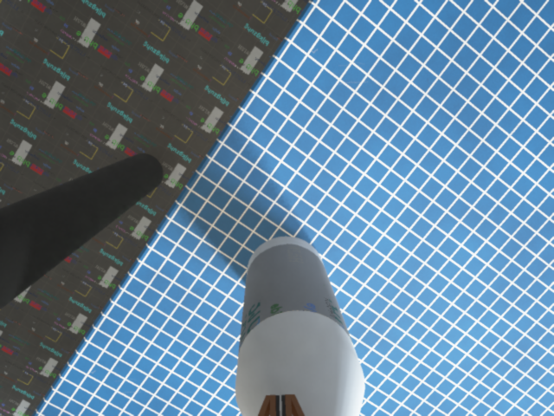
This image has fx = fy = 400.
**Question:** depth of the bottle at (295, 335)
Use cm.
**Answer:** Approx. 15.6 cm

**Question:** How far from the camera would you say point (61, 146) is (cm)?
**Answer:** Approx. 92.3 cm

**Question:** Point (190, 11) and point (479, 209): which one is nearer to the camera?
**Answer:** Point (479, 209)

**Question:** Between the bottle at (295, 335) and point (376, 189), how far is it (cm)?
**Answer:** Approx. 13.8 cm

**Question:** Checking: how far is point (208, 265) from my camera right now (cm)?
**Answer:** Approx. 27.4 cm

